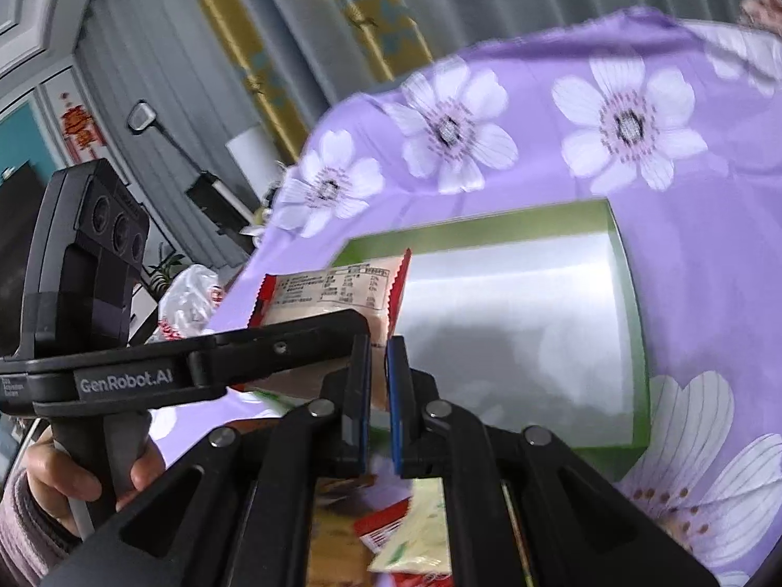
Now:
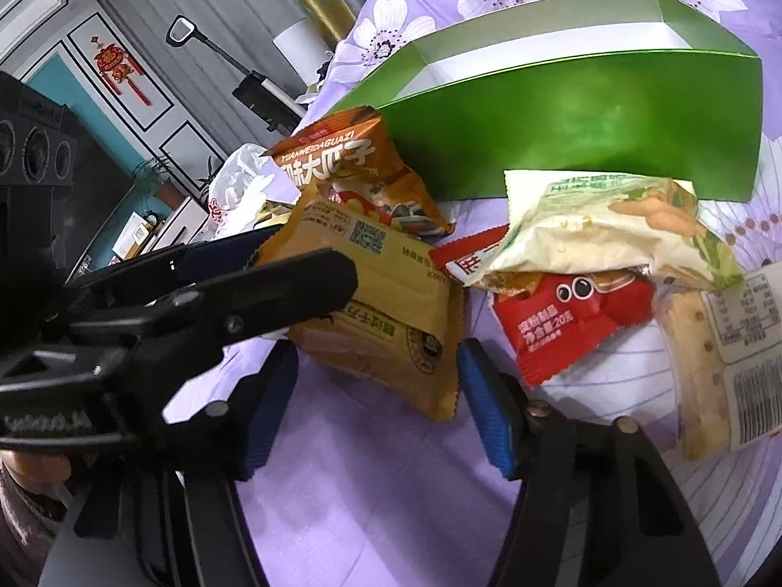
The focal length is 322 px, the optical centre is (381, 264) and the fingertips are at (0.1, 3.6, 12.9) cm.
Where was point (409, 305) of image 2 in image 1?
[337, 569]
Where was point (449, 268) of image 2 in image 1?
[364, 540]
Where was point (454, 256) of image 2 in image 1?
[369, 528]
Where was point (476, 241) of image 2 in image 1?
[385, 516]
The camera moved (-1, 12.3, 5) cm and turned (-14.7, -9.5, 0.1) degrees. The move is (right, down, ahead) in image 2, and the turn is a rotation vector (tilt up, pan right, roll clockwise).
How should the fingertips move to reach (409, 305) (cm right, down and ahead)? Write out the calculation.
In image 1: (337, 569)
Lens distortion: too large to triangulate
Estimated depth ≈ 11.3 cm
Right of the camera = (x - centre x) × depth / focal length = (409 - 381) × 11.3 / 322 = 1.0 cm
Down from the camera = (y - centre y) × depth / focal length = (305 - 264) × 11.3 / 322 = 1.4 cm
Offset = (right, down, depth) - fingertips = (1.0, 1.4, 11.3) - (0.1, 3.6, 12.9) = (0.9, -2.2, -1.6) cm
Between the fingers? no
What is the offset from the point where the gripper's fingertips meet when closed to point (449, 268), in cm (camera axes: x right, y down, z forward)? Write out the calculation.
In image 1: (364, 540)
Lens distortion: too large to triangulate
Estimated depth ≈ 12.6 cm
Right of the camera = (x - centre x) × depth / focal length = (449 - 381) × 12.6 / 322 = 2.7 cm
Down from the camera = (y - centre y) × depth / focal length = (268 - 264) × 12.6 / 322 = 0.2 cm
Offset = (right, down, depth) - fingertips = (2.7, 0.2, 12.6) - (0.1, 3.6, 12.9) = (2.6, -3.4, -0.3) cm
Between the fingers? no
